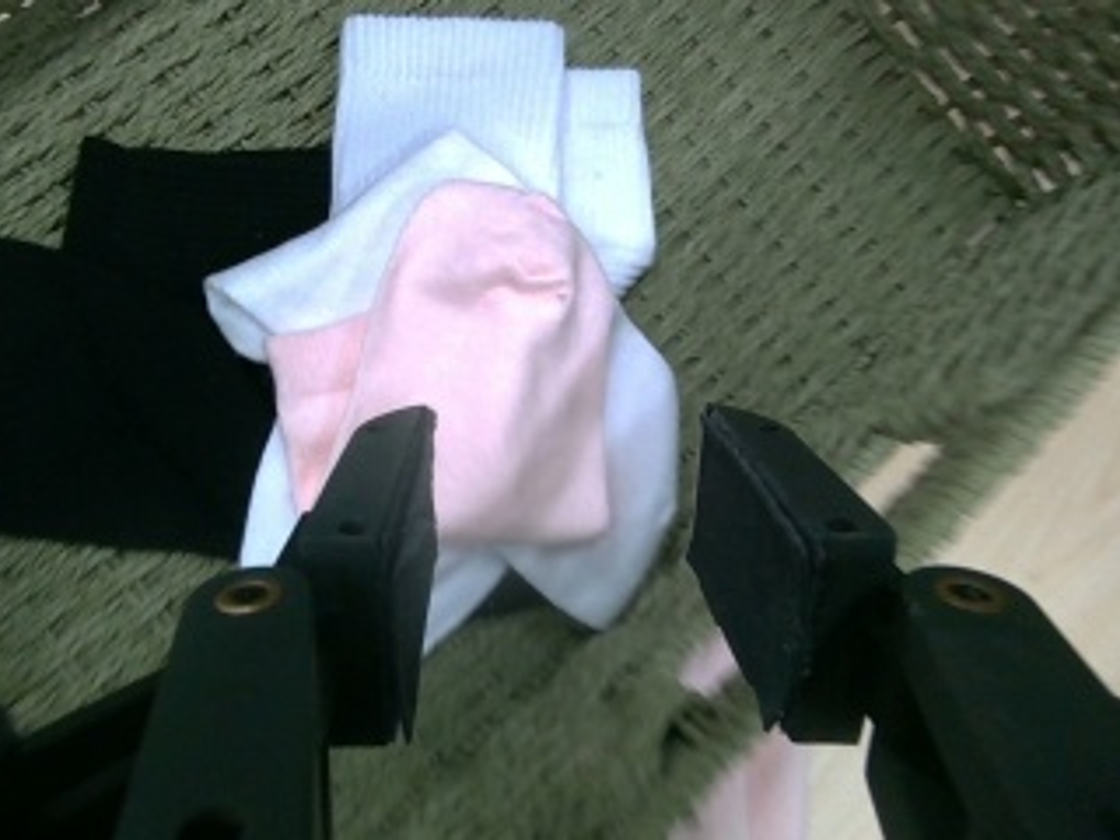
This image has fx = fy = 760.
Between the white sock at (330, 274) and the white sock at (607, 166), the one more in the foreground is the white sock at (330, 274).
